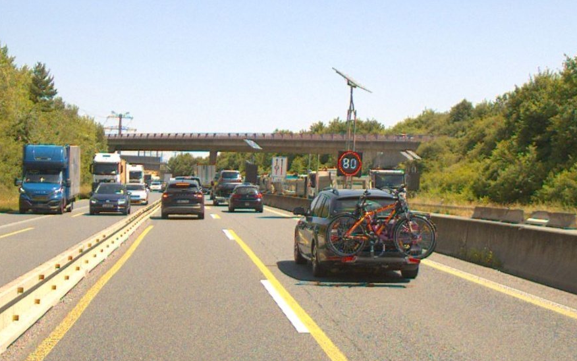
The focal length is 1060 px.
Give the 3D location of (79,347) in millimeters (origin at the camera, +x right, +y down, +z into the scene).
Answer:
(-1948, 1481, 9786)

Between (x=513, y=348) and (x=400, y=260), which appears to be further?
(x=400, y=260)

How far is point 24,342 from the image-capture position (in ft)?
32.6

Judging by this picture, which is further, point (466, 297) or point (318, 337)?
point (466, 297)

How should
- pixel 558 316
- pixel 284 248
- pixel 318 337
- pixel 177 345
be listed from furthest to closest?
1. pixel 284 248
2. pixel 558 316
3. pixel 318 337
4. pixel 177 345

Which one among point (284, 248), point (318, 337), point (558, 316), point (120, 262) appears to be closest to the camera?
point (318, 337)

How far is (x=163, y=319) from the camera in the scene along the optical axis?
467 inches

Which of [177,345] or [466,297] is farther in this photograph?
[466,297]

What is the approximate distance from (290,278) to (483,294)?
3.27m

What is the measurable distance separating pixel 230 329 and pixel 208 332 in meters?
0.41

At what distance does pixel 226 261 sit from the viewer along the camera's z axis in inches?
816

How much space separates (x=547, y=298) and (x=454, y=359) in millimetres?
5860

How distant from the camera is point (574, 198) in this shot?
78835mm

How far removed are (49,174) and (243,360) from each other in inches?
1717

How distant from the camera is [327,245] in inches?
638

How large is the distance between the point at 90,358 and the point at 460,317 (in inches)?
207

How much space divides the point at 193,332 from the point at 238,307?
6.78 feet

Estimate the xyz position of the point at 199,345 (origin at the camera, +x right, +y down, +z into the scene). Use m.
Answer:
(-0.84, 1.49, 10.07)

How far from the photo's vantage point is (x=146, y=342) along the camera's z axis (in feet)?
33.6

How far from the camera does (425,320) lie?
12.4m

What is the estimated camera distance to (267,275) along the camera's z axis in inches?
698

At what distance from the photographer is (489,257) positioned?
21.4m

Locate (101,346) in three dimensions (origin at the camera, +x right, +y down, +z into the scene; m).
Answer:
(-1.76, 1.49, 9.90)
